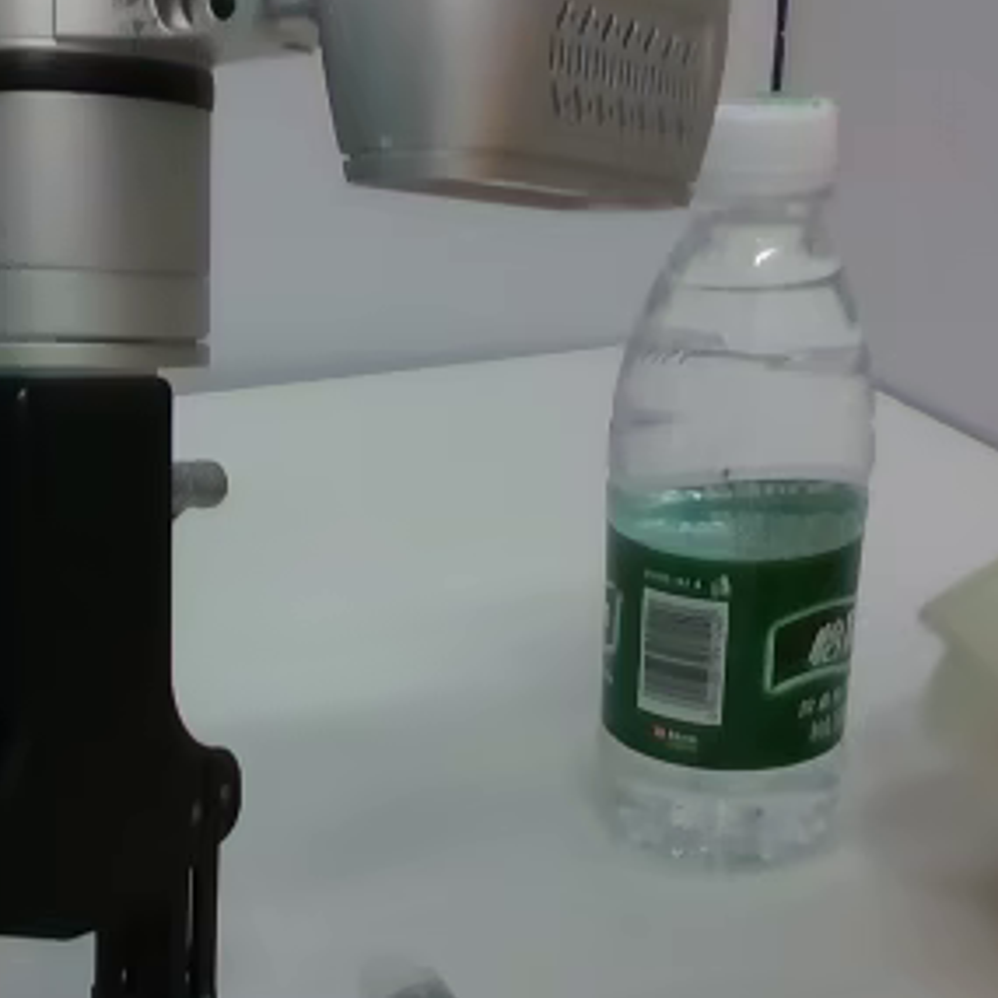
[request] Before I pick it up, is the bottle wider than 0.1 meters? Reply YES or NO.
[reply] NO
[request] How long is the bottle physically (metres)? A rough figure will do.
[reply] My estimate is 0.18 meters.
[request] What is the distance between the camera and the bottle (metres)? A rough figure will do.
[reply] Roughly 0.48 meters.
